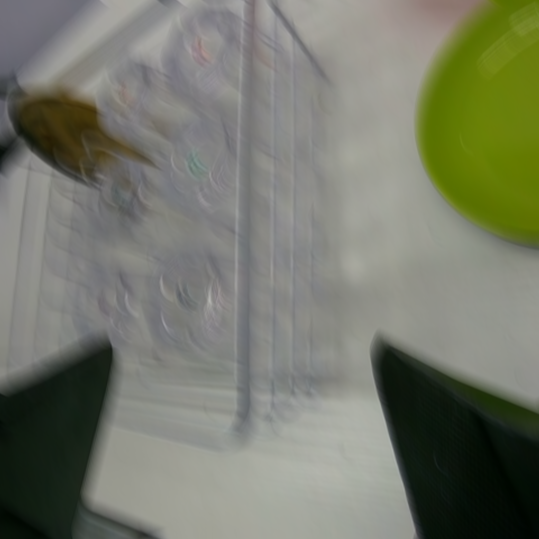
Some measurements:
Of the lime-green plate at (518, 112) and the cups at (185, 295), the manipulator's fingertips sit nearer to the cups.
